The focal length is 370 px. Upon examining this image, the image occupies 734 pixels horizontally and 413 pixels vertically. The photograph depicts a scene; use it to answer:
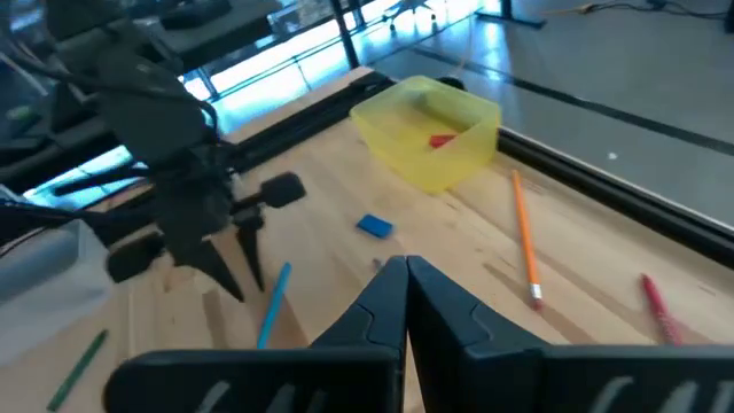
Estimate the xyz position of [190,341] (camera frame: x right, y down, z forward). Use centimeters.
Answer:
(-19.6, 14.4, 39.5)

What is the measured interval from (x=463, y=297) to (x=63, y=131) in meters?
1.074

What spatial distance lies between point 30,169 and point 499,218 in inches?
37.00

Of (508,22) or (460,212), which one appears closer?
(460,212)

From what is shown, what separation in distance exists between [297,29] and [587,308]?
356.7 cm

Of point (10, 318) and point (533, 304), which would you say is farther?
point (10, 318)

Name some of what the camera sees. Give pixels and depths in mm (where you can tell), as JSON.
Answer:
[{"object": "blue eraser", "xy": [375, 225], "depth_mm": 441}, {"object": "red eraser", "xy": [442, 141]}]

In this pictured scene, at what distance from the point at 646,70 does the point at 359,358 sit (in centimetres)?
265.4

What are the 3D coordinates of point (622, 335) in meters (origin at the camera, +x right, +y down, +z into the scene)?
(0.191, 0.099, 0.284)

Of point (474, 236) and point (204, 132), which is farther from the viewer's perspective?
point (474, 236)

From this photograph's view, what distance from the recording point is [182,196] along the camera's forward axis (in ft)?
1.044

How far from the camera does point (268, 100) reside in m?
3.073

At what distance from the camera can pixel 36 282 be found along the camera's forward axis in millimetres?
518

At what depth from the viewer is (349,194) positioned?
20.08 inches

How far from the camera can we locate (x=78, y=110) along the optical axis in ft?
2.848

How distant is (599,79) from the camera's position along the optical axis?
2.122 meters

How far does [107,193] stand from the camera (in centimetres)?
72.1

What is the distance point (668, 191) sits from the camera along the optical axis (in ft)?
4.716
